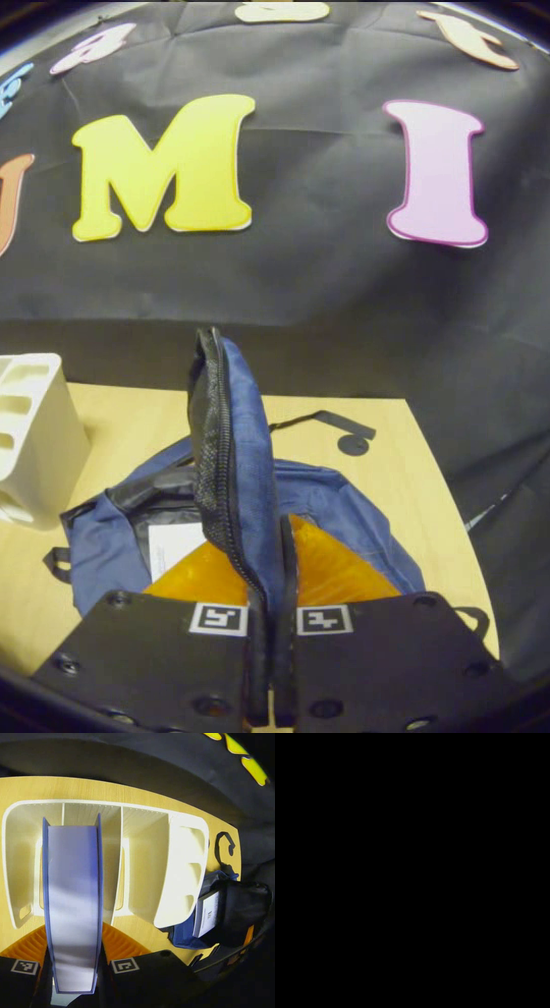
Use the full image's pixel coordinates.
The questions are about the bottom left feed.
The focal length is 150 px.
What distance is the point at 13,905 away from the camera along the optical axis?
6.17 inches

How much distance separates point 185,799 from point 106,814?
38.5 cm

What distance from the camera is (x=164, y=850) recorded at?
247 mm

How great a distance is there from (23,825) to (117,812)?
0.160 meters

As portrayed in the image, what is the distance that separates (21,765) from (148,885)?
0.494m

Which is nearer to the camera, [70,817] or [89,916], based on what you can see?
[89,916]

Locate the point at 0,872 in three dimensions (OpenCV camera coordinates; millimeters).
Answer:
(-325, 13, 241)

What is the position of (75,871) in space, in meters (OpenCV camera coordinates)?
(-0.044, 0.001, 0.098)

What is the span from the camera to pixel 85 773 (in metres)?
0.320

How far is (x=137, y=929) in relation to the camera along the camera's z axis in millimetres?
405

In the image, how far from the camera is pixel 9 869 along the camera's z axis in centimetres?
14.4

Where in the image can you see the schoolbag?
(243, 905)

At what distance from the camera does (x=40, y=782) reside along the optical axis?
0.931ft

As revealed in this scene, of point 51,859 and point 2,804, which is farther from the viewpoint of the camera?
point 2,804

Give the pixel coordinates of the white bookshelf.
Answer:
(104, 830)

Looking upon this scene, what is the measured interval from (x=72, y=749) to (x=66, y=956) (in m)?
0.415

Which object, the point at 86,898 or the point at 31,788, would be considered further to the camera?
the point at 31,788

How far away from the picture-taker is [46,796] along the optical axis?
0.296 metres

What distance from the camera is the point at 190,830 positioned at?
0.835ft
